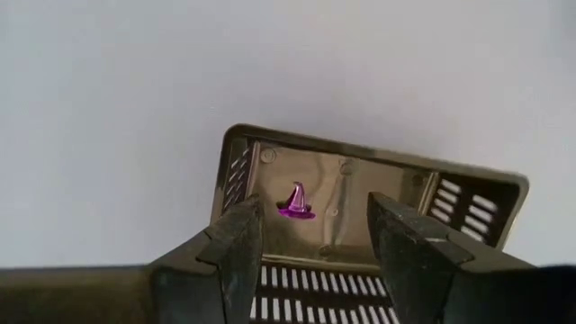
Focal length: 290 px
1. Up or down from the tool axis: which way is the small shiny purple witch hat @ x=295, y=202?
down
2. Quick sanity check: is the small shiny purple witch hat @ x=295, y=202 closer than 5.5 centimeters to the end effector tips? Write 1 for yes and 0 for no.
0
